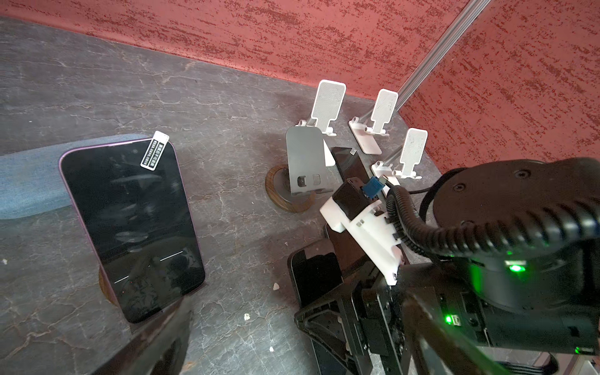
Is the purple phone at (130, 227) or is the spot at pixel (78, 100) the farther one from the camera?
The spot at pixel (78, 100), by depth.
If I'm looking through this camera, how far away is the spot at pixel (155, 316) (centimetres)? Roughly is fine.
Around 20 cm.
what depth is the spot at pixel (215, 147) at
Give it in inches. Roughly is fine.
Roughly 14 in from the viewpoint.
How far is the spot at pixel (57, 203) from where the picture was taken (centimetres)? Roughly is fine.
Approximately 23 cm.
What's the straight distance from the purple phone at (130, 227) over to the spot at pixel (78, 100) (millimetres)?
279 mm
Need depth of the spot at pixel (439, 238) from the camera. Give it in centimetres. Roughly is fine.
12 cm or so.
